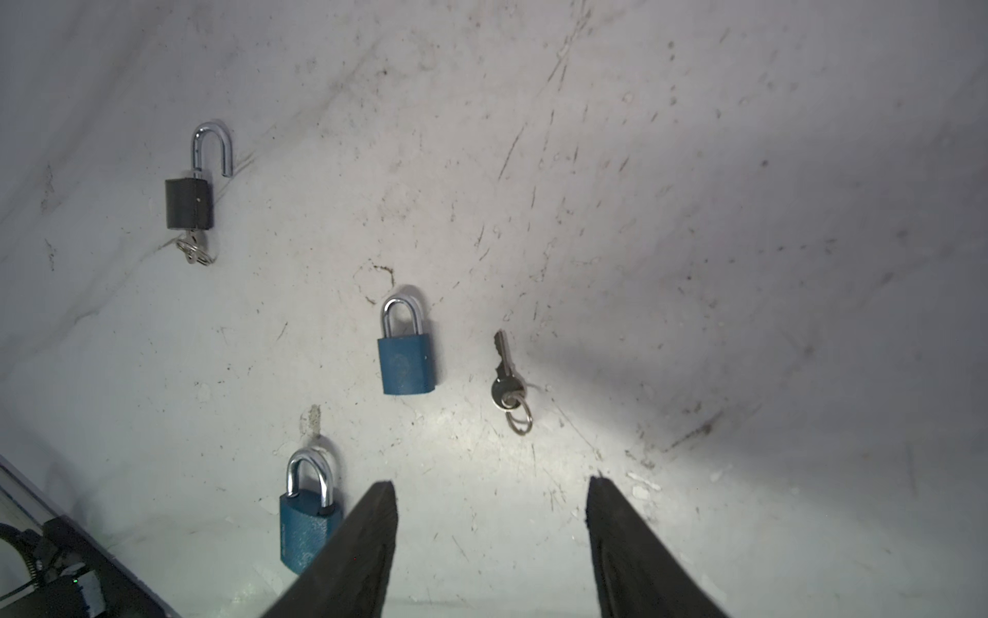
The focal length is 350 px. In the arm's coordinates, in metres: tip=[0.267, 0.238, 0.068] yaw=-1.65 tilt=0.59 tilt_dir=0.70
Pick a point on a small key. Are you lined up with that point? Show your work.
Small key: pixel (506, 384)
Going straight down, the gripper lands at: (538, 423)
Gap right in the image ≈ -0.013 m
Gap up in the image ≈ 0.015 m
Image right, in the arm's axes = (cos(yaw), sin(yaw)) = (cos(-1.65), sin(-1.65)) = (-0.079, -0.997)
Image up, in the arm's axes = (-sin(yaw), cos(yaw)) = (0.997, -0.079)
Move = gap right × image right + gap up × image up = -0.013 × (-0.079, -0.997) + 0.015 × (0.997, -0.079) = (0.016, 0.012) m
Goal = tip + move = (0.267, 0.238) + (0.016, 0.012) = (0.283, 0.250) m
Length of the move = √(0.016² + 0.012²) = 0.02000 m
Lined up (within 0.02 m)? 0.02000 ≥ 0.02, so no
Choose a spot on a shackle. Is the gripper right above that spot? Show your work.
Shackle: pixel (310, 456)
Going straight down, the gripper lands at: (538, 423)
Gap right in the image ≈ -0.121 m
Gap up in the image ≈ -0.032 m
Image right, in the arm's axes = (cos(yaw), sin(yaw)) = (cos(-1.65), sin(-1.65)) = (-0.079, -0.997)
Image up, in the arm's axes = (-sin(yaw), cos(yaw)) = (0.997, -0.079)
Move = gap right × image right + gap up × image up = -0.121 × (-0.079, -0.997) + (-0.032) × (0.997, -0.079) = (-0.022, 0.123) m
Goal = tip + move = (0.267, 0.238) + (-0.022, 0.123) = (0.245, 0.361) m
Length of the move = √((-0.022)² + 0.123²) = 0.125 m
Lined up (within 0.02 m)? 0.125 ≥ 0.02, so no
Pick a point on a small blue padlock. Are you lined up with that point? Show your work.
Small blue padlock: pixel (406, 353)
Going straight down, the gripper lands at: (538, 423)
Gap right in the image ≈ -0.056 m
Gap up in the image ≈ 0.026 m
Image right, in the arm's axes = (cos(yaw), sin(yaw)) = (cos(-1.65), sin(-1.65)) = (-0.079, -0.997)
Image up, in the arm's axes = (-sin(yaw), cos(yaw)) = (0.997, -0.079)
Move = gap right × image right + gap up × image up = -0.056 × (-0.079, -0.997) + 0.026 × (0.997, -0.079) = (0.030, 0.054) m
Goal = tip + move = (0.267, 0.238) + (0.030, 0.054) = (0.297, 0.292) m
Length of the move = √(0.030² + 0.054²) = 0.062 m
Lined up (within 0.02 m)? 0.062 ≥ 0.02, so no
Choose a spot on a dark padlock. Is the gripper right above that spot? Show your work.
Dark padlock: pixel (187, 191)
Going straight down, the gripper lands at: (538, 423)
Gap right in the image ≈ -0.213 m
Gap up in the image ≈ 0.104 m
Image right, in the arm's axes = (cos(yaw), sin(yaw)) = (cos(-1.65), sin(-1.65)) = (-0.079, -0.997)
Image up, in the arm's axes = (-sin(yaw), cos(yaw)) = (0.997, -0.079)
Move = gap right × image right + gap up × image up = -0.213 × (-0.079, -0.997) + 0.104 × (0.997, -0.079) = (0.121, 0.204) m
Goal = tip + move = (0.267, 0.238) + (0.121, 0.204) = (0.388, 0.442) m
Length of the move = √(0.121² + 0.204²) = 0.237 m
Lined up (within 0.02 m)? 0.237 ≥ 0.02, so no
